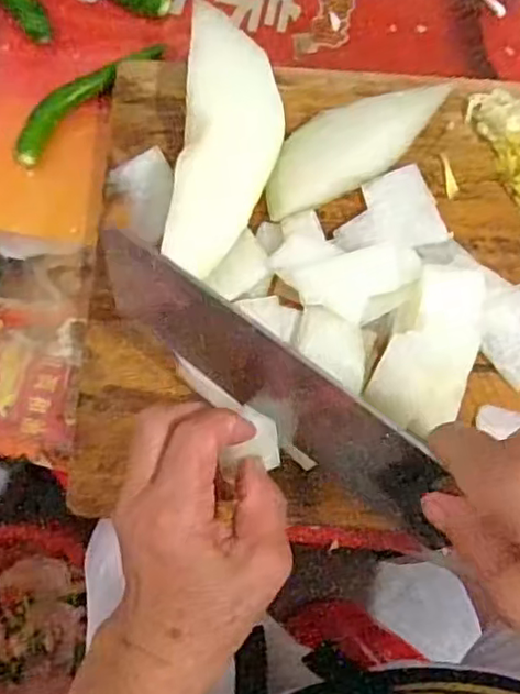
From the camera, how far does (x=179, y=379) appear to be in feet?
1.365

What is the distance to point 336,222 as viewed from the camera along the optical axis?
0.443 m

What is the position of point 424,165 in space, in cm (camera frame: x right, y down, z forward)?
(10.7, -11.6, 45.8)

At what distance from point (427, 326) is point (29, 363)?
0.794 ft

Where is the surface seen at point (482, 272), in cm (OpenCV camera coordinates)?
(13.0, -4.3, 41.0)

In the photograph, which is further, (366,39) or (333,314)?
(366,39)

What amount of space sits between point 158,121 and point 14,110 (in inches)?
4.24

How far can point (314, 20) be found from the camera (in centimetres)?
51.5

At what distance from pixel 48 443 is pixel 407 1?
396mm

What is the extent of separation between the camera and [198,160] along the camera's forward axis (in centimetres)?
41.0

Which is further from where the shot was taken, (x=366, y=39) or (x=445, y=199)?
(x=366, y=39)

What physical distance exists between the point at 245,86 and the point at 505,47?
0.204 meters

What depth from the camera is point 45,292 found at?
0.455m

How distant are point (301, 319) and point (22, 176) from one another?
0.217 meters

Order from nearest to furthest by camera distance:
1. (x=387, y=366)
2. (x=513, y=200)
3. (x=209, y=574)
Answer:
(x=209, y=574) < (x=387, y=366) < (x=513, y=200)

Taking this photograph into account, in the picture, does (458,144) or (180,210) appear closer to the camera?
(180,210)

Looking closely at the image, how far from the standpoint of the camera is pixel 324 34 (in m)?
0.511

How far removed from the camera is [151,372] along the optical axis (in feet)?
1.370

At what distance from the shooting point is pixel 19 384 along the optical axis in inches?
17.27

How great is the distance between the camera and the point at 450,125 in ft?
1.513

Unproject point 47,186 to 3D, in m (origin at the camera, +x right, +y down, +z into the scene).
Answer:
(-0.140, -0.105, 0.479)

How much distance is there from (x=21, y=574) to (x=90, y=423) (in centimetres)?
64.1

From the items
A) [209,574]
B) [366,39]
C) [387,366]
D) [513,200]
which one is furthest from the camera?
[366,39]
